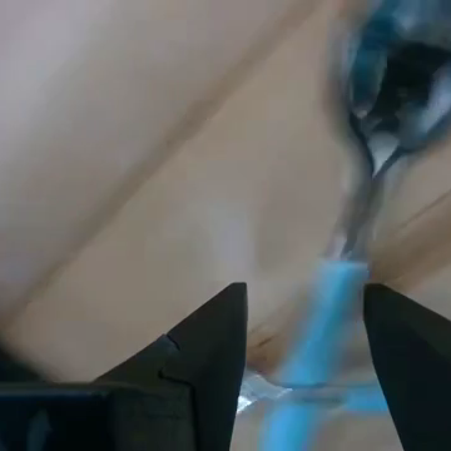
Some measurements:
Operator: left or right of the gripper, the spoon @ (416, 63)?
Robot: Right.
